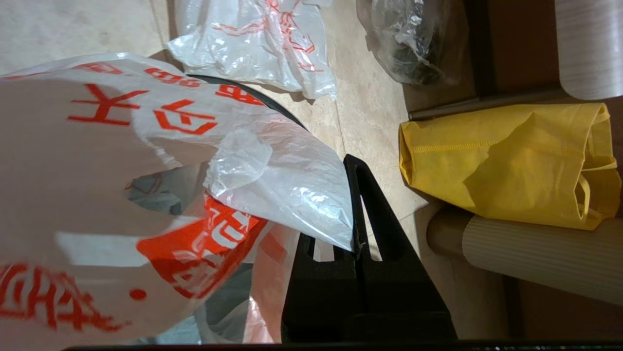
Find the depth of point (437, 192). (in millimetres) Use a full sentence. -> The distance from the camera to point (437, 192) is 727 millimetres.
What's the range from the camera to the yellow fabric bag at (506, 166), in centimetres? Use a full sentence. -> From where the picture was taken, the yellow fabric bag at (506, 166) is about 60.0 centimetres away.
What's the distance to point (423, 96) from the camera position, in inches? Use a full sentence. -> Looking through the camera, point (423, 96) is about 31.4 inches away.
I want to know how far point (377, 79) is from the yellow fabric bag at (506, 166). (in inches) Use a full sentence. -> The estimated distance from the yellow fabric bag at (506, 166) to point (377, 79) is 12.6 inches.
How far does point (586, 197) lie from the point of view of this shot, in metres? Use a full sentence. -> In camera coordinates, point (586, 197) has a depth of 0.543 metres.
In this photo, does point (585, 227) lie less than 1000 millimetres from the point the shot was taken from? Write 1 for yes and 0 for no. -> 1
